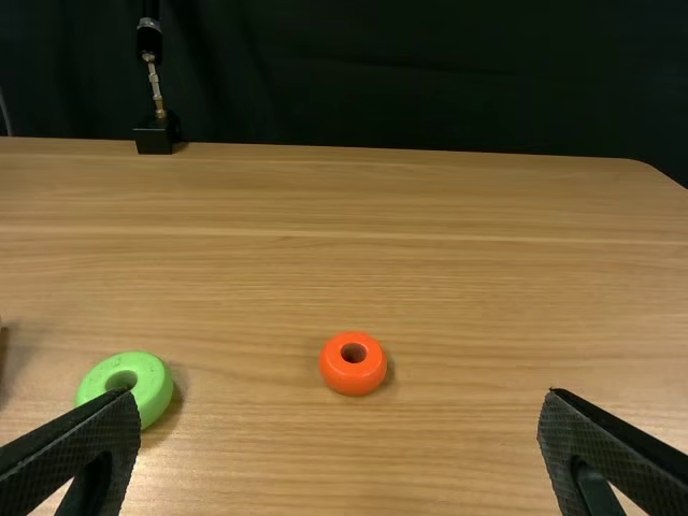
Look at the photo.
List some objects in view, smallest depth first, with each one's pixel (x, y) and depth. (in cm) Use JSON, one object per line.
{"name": "green ring", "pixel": [149, 380], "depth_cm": 24.6}
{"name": "orange ring", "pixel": [353, 362], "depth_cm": 27.6}
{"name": "black square base", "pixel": [154, 135], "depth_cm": 54.9}

